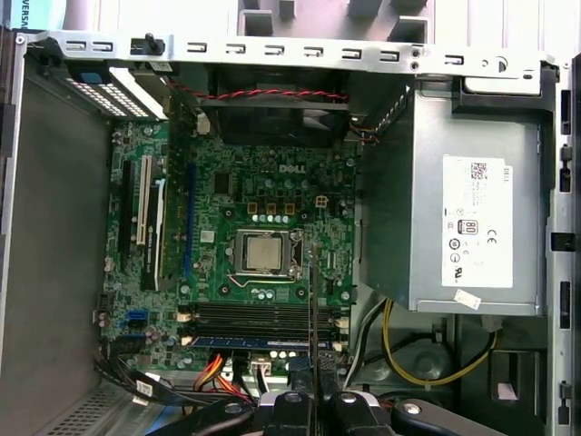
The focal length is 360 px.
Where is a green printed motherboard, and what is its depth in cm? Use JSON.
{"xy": [216, 222], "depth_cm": 35.5}
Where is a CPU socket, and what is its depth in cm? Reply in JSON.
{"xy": [265, 253], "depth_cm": 34.9}
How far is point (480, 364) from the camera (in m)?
0.301
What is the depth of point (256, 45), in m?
0.202
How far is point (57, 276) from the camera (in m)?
0.287
